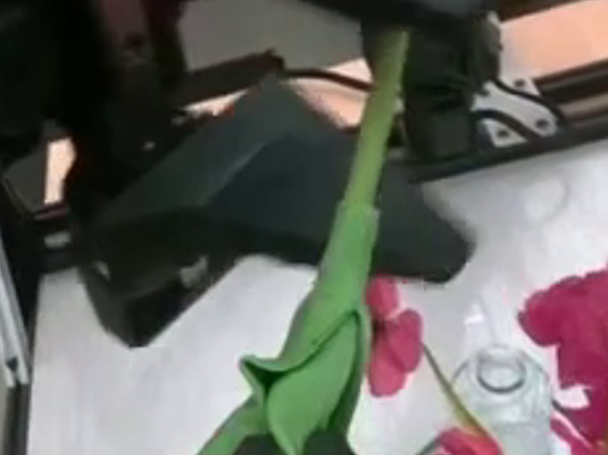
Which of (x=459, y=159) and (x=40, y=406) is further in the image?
(x=459, y=159)

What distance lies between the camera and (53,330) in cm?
66.7

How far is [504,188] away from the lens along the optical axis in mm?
685

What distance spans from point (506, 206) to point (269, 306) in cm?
19.7

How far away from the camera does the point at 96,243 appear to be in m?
0.180

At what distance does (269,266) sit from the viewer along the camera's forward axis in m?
0.672

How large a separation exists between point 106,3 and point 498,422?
365mm

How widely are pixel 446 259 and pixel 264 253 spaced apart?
0.035 metres

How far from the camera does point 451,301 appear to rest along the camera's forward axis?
61.7 cm

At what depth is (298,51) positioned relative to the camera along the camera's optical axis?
2303mm

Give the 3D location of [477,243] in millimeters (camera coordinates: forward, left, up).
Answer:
(651, -128, -13)

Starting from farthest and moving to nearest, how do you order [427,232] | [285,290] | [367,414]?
[285,290] → [367,414] → [427,232]

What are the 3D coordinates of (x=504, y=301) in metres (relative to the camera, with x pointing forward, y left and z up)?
(0.610, -0.139, -0.053)

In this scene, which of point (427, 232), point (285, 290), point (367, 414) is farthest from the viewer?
point (285, 290)

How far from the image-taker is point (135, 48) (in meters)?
0.182

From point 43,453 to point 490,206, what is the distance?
385 mm

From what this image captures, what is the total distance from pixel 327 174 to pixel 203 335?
0.481 meters

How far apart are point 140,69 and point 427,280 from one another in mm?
79

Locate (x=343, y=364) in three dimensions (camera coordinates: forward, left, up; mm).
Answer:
(116, -5, -19)

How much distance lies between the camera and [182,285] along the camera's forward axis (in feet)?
0.775

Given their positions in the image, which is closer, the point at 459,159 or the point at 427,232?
the point at 427,232

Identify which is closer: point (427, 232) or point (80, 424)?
point (427, 232)

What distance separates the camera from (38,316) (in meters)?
0.679
